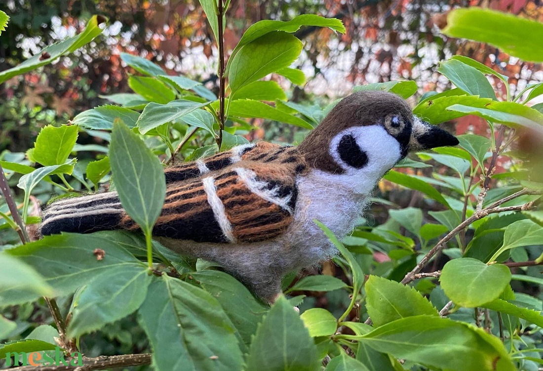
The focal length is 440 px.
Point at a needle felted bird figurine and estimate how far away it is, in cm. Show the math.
Location: (272, 192)
Opposite edges: (44, 234), (451, 137)
Span in pixels = √((451 − 44)² + (234 − 137)²) = 418 px
Real span ≈ 13.1 cm
Depth = focal length × real span / span in pixels = 440 × 13.1 / 418 = 13.8 cm
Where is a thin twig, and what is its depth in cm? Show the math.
Location: (467, 223)
Opposite edges: (401, 282), (529, 189)
Span in pixels = √((529 − 401)² + (282 − 189)²) = 158 px
Real span ≈ 5.5 cm
Depth = focal length × real span / span in pixels = 440 × 5.5 / 158 = 15.3 cm
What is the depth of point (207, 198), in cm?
12.9
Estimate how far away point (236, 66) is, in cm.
15.6
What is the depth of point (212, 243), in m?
0.132
